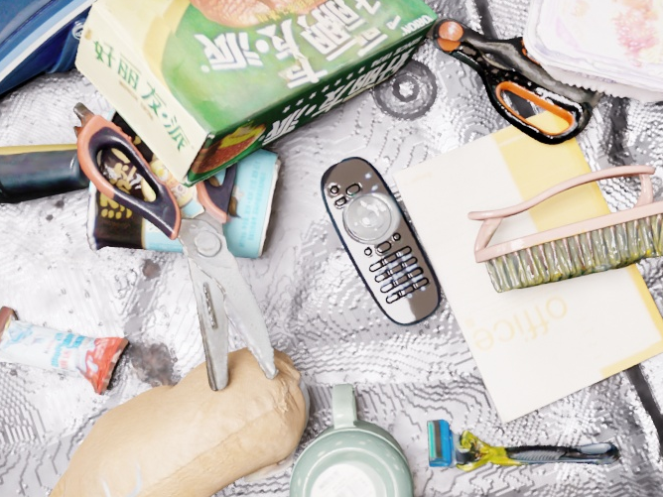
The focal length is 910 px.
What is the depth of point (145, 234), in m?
0.60
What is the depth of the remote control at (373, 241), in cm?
68.7
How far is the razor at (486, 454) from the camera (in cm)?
66.8
